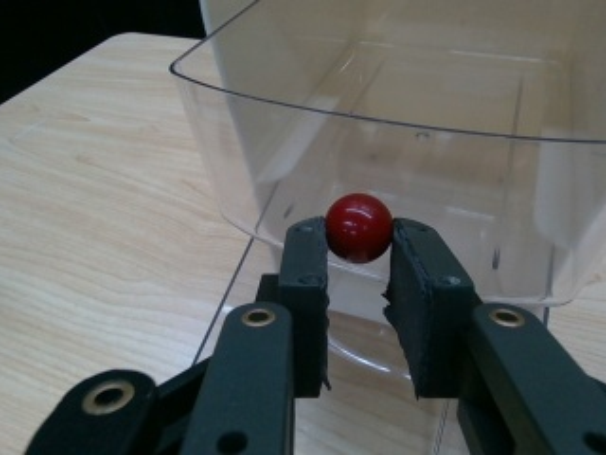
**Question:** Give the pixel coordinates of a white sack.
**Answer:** I can't tell, because I don't see any white sack.

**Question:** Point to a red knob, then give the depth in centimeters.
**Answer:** column 358, row 226, 10.5 cm

